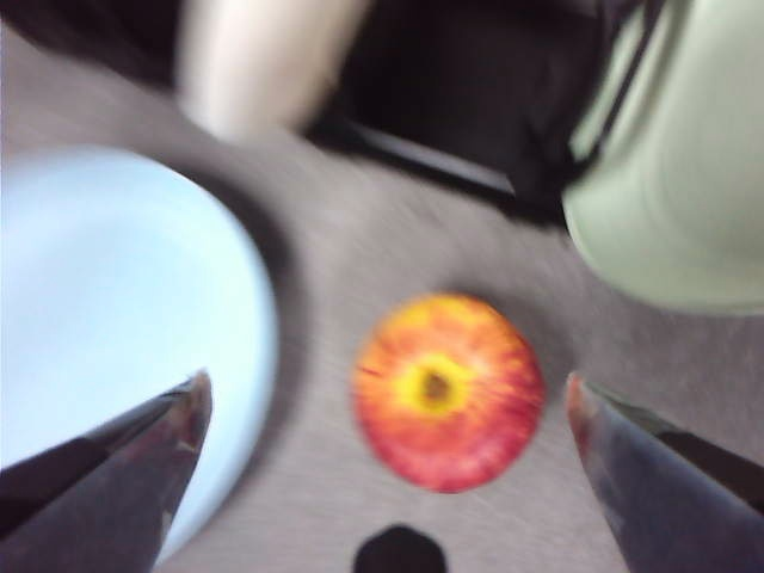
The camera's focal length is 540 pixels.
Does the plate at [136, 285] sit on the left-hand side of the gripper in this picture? yes
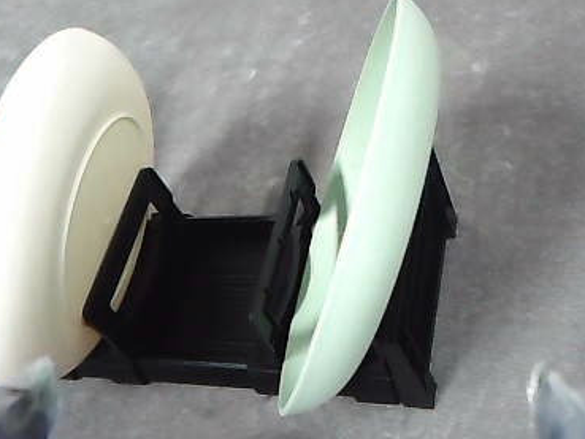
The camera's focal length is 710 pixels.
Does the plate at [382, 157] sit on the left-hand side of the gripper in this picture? no
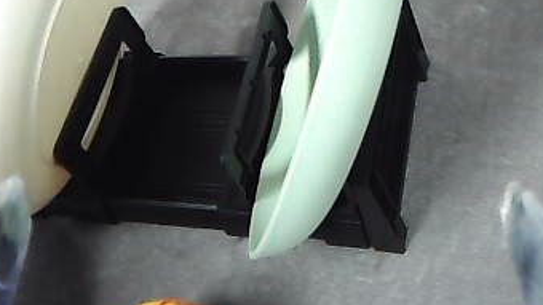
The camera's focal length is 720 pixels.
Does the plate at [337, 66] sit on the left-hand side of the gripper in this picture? no
